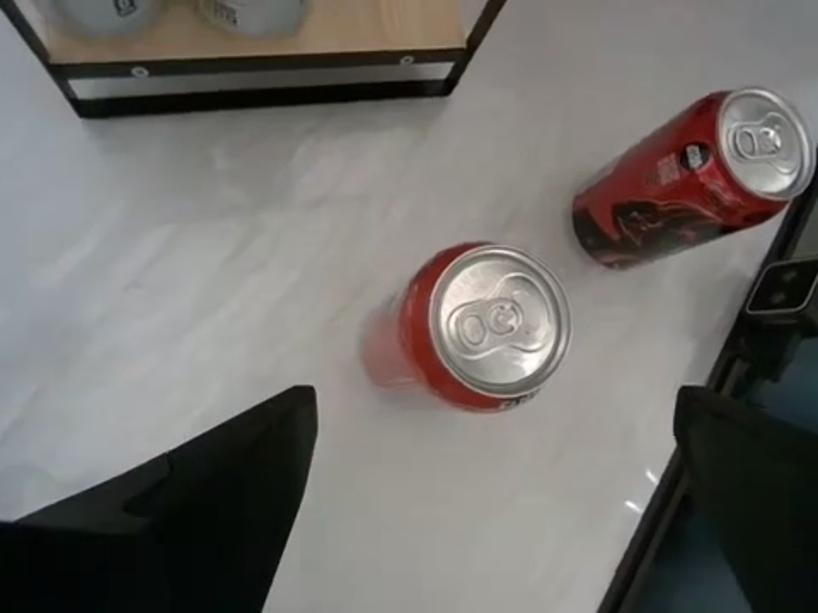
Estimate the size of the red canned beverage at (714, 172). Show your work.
Actual size ≈ 12.1 cm
Edges: (595, 258), (796, 114)
Size in the image = √((796 − 595)² + (258 − 114)²) = 247 px
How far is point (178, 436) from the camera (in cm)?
26.8
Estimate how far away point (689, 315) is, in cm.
36.4
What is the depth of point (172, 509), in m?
0.061
